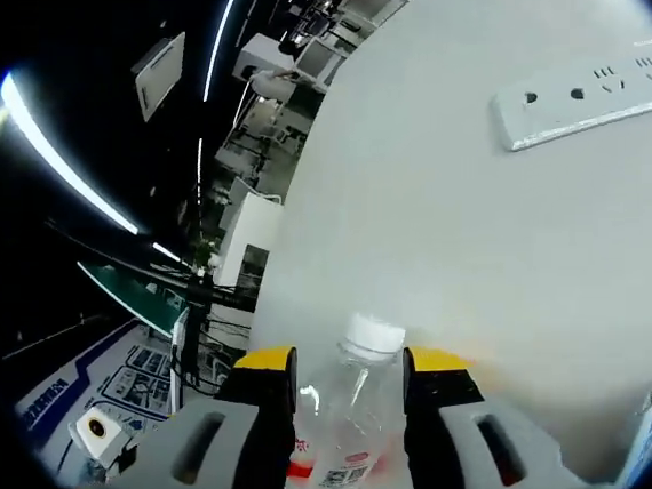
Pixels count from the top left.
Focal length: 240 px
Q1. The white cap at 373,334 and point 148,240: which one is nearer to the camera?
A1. the white cap at 373,334

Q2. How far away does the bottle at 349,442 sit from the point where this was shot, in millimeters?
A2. 129 mm

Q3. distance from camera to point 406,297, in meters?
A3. 0.138 m

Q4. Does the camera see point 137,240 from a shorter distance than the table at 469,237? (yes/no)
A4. no

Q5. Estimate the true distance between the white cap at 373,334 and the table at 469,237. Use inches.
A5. 2.8 in

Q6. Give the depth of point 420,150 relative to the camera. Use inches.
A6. 6.7 in

